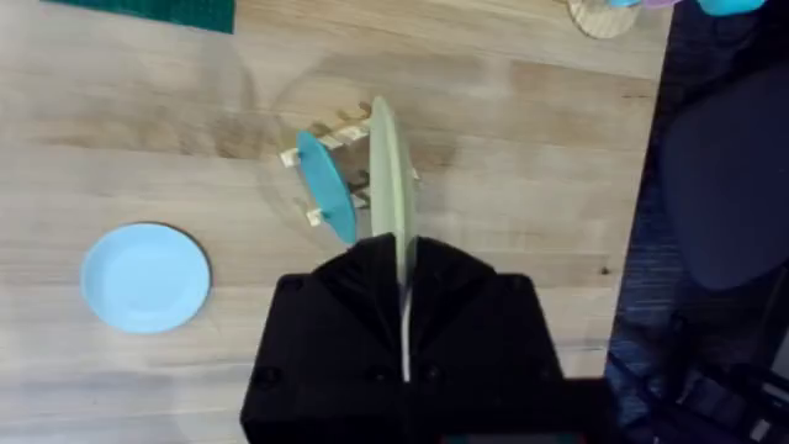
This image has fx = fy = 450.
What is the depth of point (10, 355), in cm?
43.6
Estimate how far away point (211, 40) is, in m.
0.428
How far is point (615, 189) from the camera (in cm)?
58.0
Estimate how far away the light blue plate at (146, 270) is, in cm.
46.2
